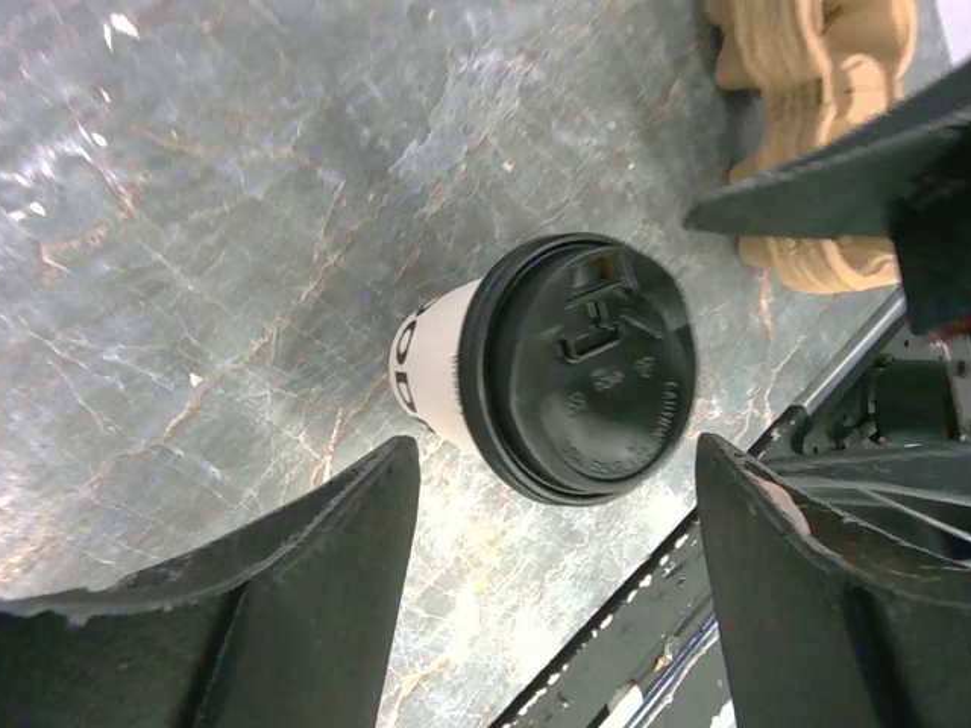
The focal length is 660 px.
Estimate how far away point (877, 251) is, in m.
0.374
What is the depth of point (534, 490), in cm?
20.1
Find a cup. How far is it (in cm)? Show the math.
Location: (540, 363)
Opposite edges: (485, 460), (634, 250)
Span in pixels = √((634 − 485)² + (460 − 250)²) = 257 px
Physical span ≈ 8.1 cm
Depth = focal length × physical span / span in pixels = 660 × 8.1 / 257 = 20.8 cm
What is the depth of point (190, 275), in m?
0.244
